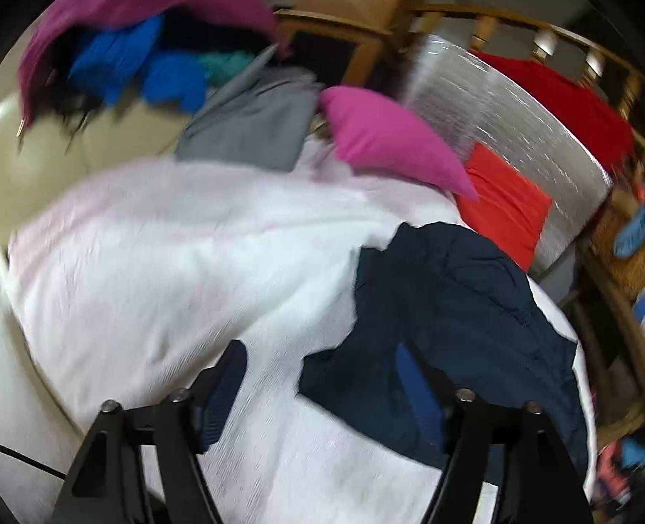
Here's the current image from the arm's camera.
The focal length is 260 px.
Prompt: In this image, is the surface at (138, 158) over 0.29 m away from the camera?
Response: Yep.

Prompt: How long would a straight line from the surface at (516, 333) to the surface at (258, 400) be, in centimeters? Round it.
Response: About 31 cm.

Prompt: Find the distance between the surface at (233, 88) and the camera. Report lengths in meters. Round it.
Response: About 0.46 m.

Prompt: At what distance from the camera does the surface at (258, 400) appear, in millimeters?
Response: About 186 mm.

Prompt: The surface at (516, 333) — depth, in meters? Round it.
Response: About 0.25 m.

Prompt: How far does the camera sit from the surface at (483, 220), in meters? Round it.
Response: About 0.73 m.

